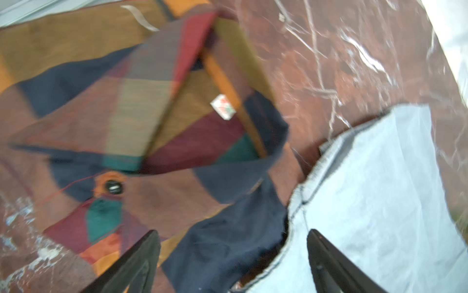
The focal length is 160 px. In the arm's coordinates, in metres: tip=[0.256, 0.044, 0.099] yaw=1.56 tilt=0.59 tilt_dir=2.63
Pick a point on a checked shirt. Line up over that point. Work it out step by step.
Checked shirt: at (151, 114)
Where the gripper would land: (213, 211)
Error right in the picture ≈ -0.048 m
Error up in the picture ≈ 0.071 m
Picture right, in the arm's axes = (cos(yaw), sin(yaw)) = (cos(1.56), sin(1.56)) = (0.011, 1.000)
Picture up, in the arm's axes = (-sin(yaw), cos(yaw)) = (-1.000, 0.011)
Move = error right × picture right + error up × picture up = -0.048 × (0.011, 1.000) + 0.071 × (-1.000, 0.011) = (-0.072, -0.047) m
Target = tip + move = (0.256, 0.044) + (-0.072, -0.047) = (0.184, -0.003) m
Distance to move = √((-0.072)² + (-0.047)²) = 0.086 m
Lined up to begin with (within 0.02 m)? 0.086 ≥ 0.02, so no
